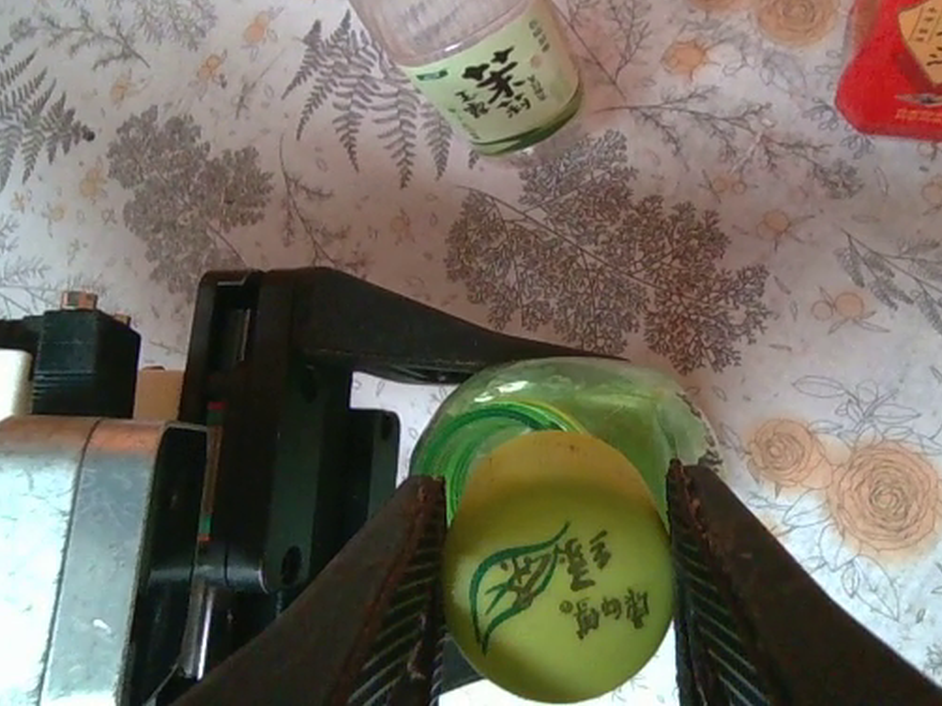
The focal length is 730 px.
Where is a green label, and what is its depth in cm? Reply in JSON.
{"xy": [513, 81], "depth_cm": 27.5}
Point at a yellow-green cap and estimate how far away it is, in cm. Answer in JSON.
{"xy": [560, 579], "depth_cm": 8.7}
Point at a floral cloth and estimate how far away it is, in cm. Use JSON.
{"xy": [167, 104], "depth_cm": 42.6}
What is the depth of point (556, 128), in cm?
32.2
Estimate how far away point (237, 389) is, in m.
0.16
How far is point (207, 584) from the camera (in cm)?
15.4
